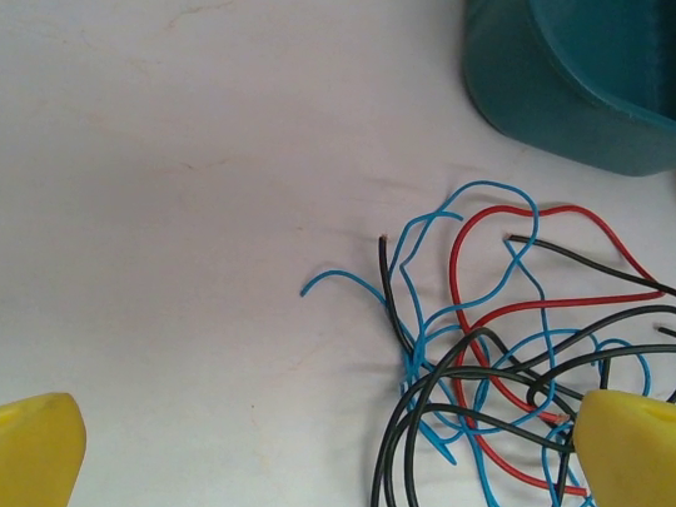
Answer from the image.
Find the depth of pixel (229, 492).
18.0 centimetres
Pixel (36, 492) further away than pixel (516, 267)? (yes/no)
no
Measure the straight-line distance from pixel (34, 59) to pixel (205, 399).
14.7 centimetres
Distance, pixel (601, 401) to pixel (229, 492)?
14.0 centimetres
how far between pixel (36, 492) and pixel (269, 167)
15.2 centimetres
Please report the distance between the lens and pixel (34, 59).
18.3 centimetres
what depth is pixel (269, 167) at
21.0 centimetres
